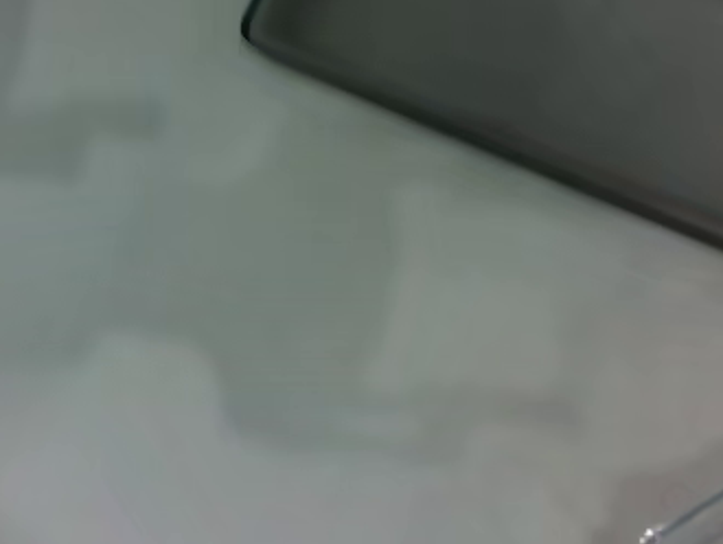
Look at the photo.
Question: Pixel column 338, row 510 is how far from the camera in millimeters?
Answer: 341

Question: Is pixel column 616, row 468 located more distant from the camera compared to pixel column 29, row 452? Reply YES or NO.
Answer: NO

Question: What's the distance from my viewpoint to pixel column 141, row 472 in millimeters?
Answer: 361

Question: If you stretched a string from pixel column 463, row 242 straight to pixel column 616, row 468, how long would it be in millimeters?
Answer: 68

Question: Distance of pixel column 559, row 444 from the lens in millimeters?
Answer: 326

